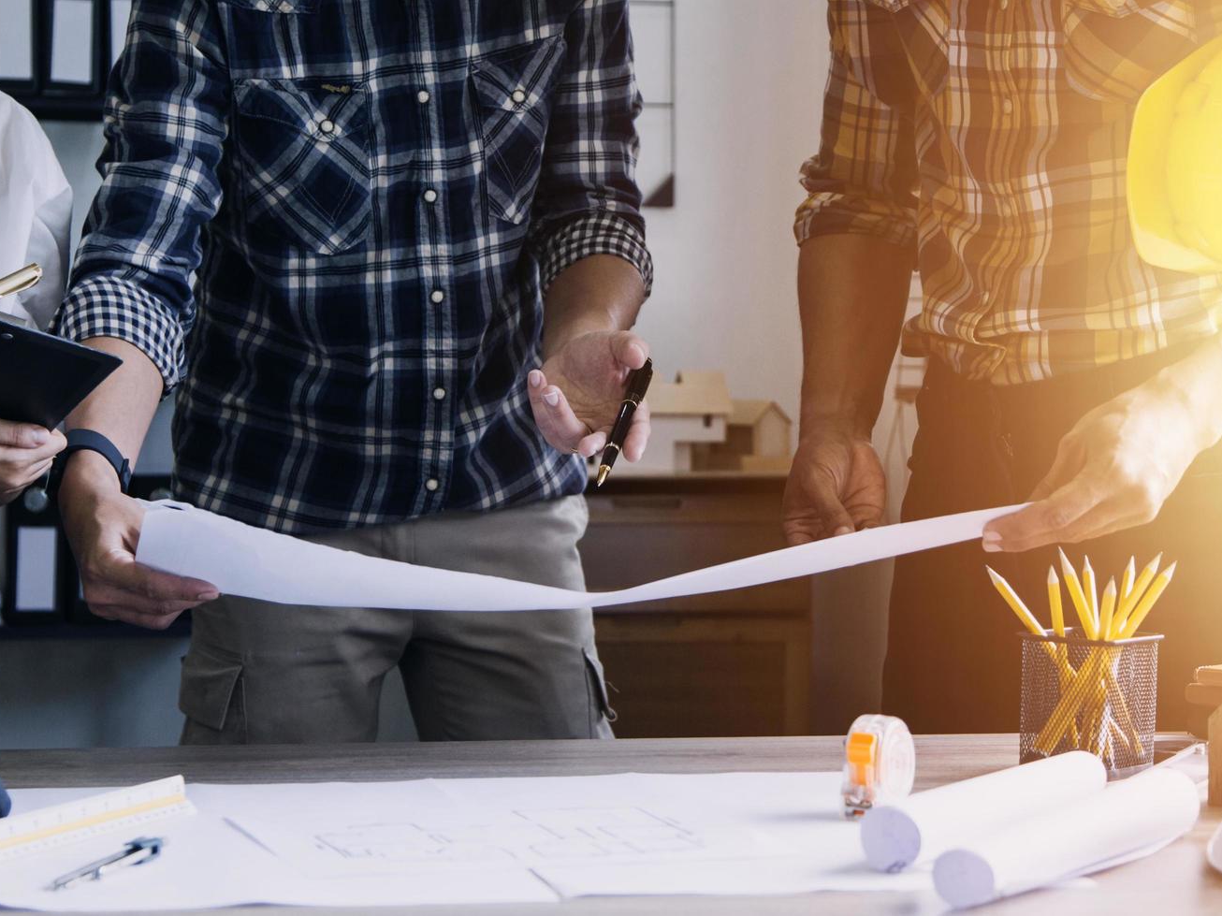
The 3D distance between the rolled blueprint at 1070,839 and the yellow hard hat at 1214,161 comes to 0.76 meters.
To grasp the rolled blueprint at 1070,839, the gripper must open about 0.05 meters.
Checking the rolled blueprint at 1070,839 against the yellow hard hat at 1214,161, the farther from the camera turns out to be the yellow hard hat.
